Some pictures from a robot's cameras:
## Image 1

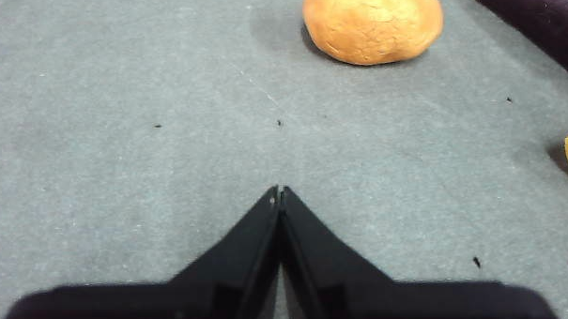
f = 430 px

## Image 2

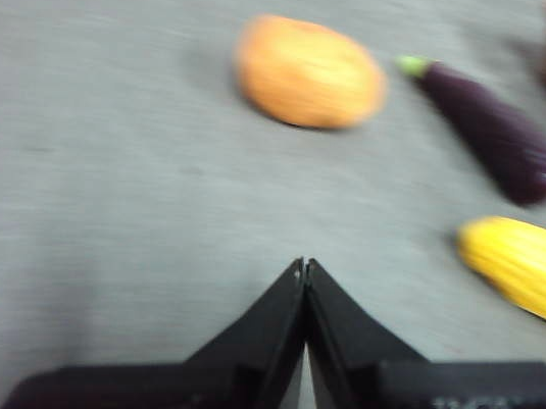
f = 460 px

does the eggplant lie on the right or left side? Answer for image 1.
right

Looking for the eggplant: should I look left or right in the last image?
right

